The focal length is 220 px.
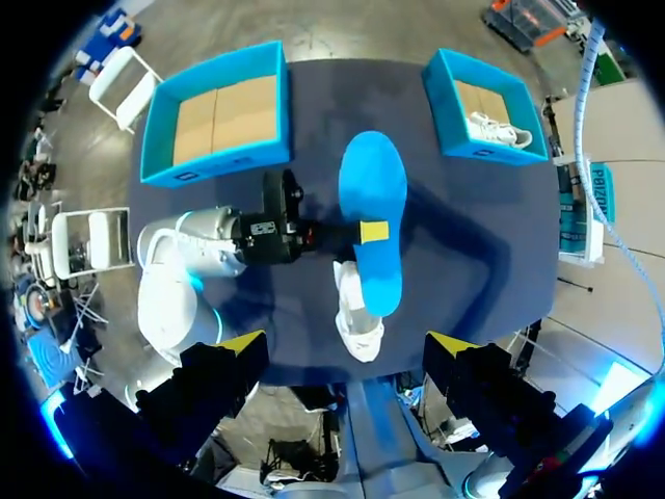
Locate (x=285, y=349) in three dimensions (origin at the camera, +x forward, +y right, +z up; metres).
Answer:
(0.566, -0.176, -0.268)

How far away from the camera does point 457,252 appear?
1.889ft

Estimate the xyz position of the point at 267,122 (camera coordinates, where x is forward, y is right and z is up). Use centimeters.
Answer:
(46.2, -20.5, 34.4)

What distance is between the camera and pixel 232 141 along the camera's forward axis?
1.508 feet

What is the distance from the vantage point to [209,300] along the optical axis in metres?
0.52

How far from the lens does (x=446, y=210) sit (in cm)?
55.3

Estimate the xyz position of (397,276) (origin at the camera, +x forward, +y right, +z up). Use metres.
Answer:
(0.293, 0.069, -0.028)

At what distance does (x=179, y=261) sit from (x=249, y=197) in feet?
1.03

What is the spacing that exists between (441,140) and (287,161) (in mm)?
418

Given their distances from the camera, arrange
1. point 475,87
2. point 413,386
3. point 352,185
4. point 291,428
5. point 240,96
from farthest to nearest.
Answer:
point 291,428 → point 413,386 → point 475,87 → point 240,96 → point 352,185

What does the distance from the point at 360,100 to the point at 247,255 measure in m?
0.51

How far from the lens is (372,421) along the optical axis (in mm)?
686

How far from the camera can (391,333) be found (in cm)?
59.1

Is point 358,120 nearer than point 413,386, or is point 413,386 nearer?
point 358,120

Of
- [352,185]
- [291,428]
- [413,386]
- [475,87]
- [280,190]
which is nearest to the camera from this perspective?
[280,190]

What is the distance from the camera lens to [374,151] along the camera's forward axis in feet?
0.88

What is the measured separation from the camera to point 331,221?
1.724ft

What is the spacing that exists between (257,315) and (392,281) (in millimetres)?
414

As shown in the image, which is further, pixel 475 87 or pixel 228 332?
pixel 475 87

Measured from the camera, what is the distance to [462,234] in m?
0.57

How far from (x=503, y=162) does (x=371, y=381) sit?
1.08m

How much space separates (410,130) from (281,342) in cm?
68.8
